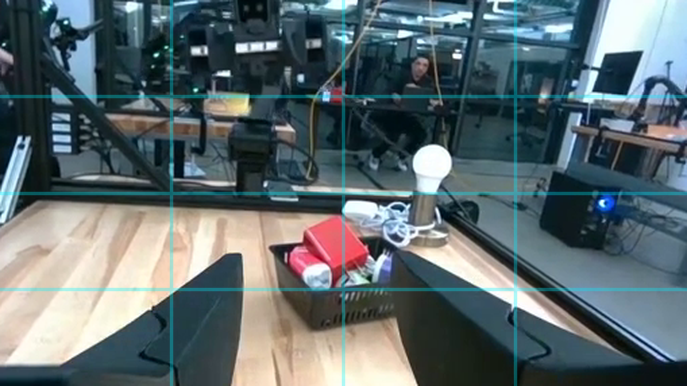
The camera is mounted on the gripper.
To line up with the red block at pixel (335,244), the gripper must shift right.
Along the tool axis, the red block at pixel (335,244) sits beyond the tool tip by 12 inches.
